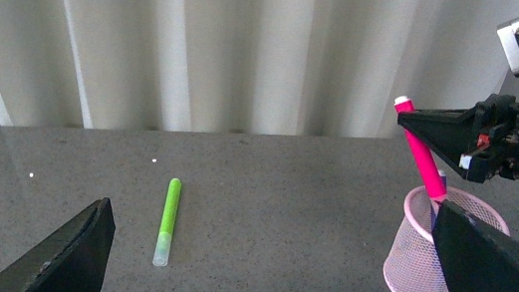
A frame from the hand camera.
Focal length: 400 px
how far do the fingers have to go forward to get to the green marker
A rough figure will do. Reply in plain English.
Depth-wise, along the approach, the green marker lies in front of the fingers by 235 millimeters.
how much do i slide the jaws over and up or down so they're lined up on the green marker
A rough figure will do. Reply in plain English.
To aim the arm at the green marker, jog it 87 millimeters left and 262 millimeters down.
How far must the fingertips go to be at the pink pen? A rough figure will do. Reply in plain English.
Straight-line range from the fingertips to the pink pen: 276 millimeters.
